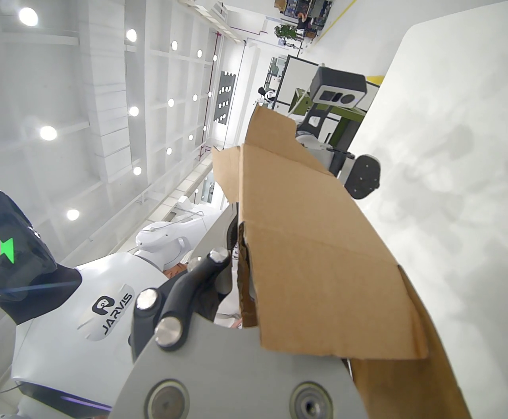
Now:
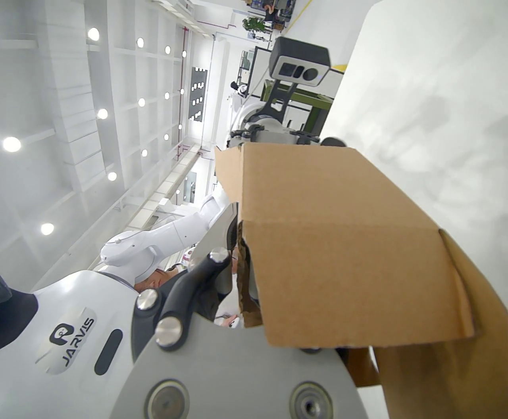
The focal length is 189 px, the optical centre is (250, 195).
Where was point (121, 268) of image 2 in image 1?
[153, 254]
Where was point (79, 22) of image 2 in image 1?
[119, 22]
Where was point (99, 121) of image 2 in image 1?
[130, 117]
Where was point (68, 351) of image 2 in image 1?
[108, 321]
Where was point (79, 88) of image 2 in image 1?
[115, 85]
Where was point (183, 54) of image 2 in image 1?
[214, 58]
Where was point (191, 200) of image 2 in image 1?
[208, 200]
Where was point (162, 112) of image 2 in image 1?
[189, 113]
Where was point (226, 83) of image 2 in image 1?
[253, 88]
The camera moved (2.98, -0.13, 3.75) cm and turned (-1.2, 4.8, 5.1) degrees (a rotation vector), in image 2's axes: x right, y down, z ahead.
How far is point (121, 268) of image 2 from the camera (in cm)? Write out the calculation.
In image 1: (153, 254)
Lens distortion: too large to triangulate
Estimated depth ≈ 45.8 cm
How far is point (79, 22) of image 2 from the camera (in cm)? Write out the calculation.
In image 1: (119, 22)
Lens distortion: too large to triangulate
Estimated depth ≈ 303.1 cm
